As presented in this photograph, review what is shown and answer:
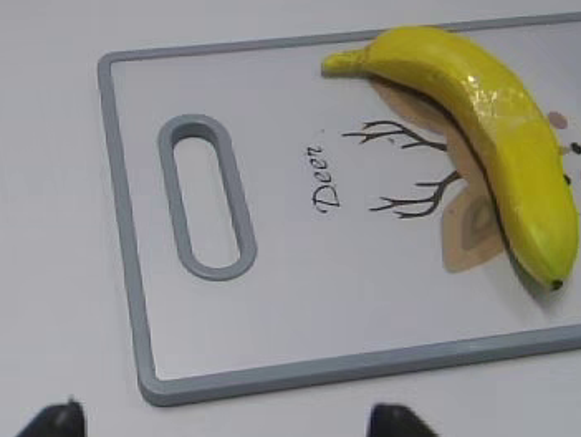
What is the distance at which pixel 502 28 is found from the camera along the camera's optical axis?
0.532 meters

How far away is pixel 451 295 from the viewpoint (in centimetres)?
40.6

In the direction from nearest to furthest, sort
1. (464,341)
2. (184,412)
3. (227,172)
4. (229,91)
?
(184,412) < (464,341) < (227,172) < (229,91)

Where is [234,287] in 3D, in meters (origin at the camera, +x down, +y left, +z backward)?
(0.034, 0.028, -0.396)

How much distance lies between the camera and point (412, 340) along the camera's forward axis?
389 millimetres

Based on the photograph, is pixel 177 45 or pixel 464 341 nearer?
pixel 464 341

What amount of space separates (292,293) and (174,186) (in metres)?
0.089

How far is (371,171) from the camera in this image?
45.0cm

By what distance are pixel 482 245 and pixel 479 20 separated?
17.4 cm

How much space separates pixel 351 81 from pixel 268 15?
3.14 inches

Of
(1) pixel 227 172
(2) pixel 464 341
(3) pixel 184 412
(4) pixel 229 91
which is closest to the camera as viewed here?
(3) pixel 184 412

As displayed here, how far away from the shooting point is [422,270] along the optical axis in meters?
0.414

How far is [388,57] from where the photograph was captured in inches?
18.81

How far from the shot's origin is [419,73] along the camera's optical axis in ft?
1.547

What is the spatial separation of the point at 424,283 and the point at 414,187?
0.198 feet

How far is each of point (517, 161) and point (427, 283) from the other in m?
0.076

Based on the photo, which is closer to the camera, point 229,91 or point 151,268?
point 151,268

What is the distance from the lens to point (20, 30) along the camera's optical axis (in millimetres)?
499

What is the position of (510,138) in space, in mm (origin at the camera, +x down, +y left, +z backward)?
(-40, -111, -430)

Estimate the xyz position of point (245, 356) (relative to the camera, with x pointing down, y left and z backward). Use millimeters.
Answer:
(64, 21, -374)

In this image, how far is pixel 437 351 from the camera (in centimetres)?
38.7

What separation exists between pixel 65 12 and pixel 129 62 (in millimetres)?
68
